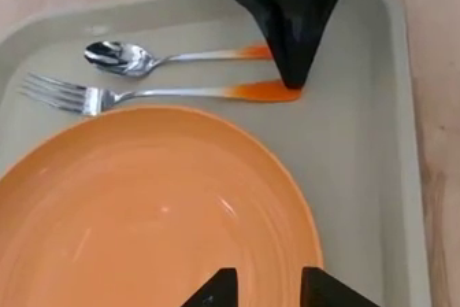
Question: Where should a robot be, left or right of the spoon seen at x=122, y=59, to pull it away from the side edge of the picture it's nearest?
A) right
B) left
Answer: A

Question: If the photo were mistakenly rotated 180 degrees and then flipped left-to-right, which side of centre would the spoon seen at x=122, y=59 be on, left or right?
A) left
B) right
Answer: A

